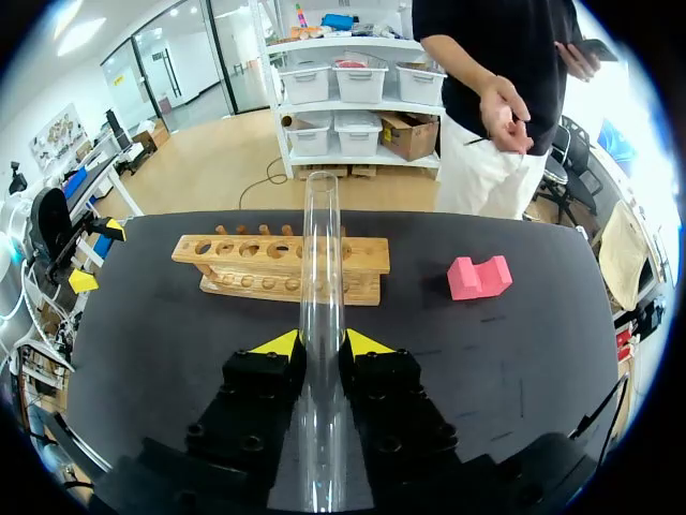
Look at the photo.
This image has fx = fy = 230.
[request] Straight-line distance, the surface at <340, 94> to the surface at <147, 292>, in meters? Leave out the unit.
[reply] 1.300
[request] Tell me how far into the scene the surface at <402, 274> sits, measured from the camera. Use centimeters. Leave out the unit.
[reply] 28.3
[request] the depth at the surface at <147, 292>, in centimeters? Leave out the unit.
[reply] 28.7
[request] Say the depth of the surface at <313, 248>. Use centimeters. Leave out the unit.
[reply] 12.1
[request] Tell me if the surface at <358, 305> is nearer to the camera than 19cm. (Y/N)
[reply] N
